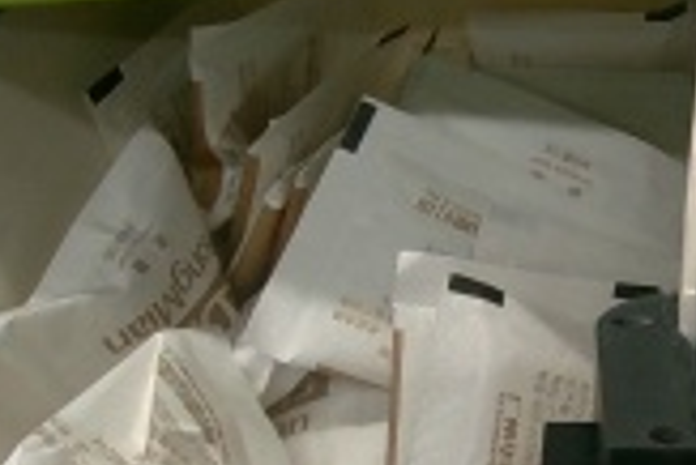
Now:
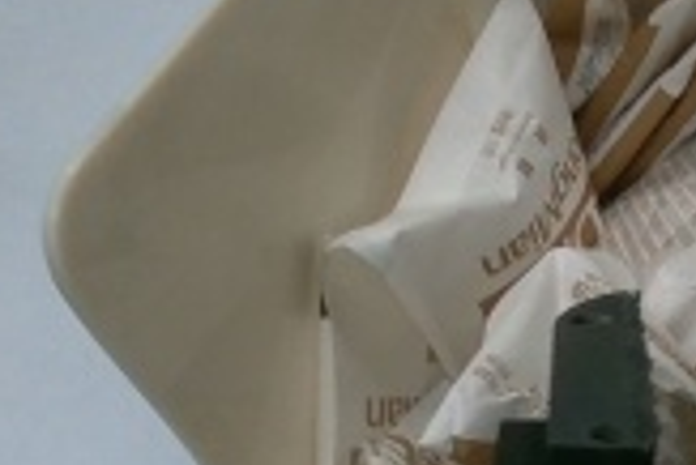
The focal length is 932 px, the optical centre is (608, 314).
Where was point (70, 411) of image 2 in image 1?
out of view
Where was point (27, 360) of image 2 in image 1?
out of view
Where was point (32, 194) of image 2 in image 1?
out of view
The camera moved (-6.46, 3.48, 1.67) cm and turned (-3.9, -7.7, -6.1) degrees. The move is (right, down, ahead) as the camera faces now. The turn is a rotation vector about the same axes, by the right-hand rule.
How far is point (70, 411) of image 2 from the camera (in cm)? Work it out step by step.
In image 1: out of view, so can't triangulate
Estimated depth ≈ 22.8 cm
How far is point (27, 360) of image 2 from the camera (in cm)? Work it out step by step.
In image 1: out of view, so can't triangulate
Estimated depth ≈ 24.3 cm
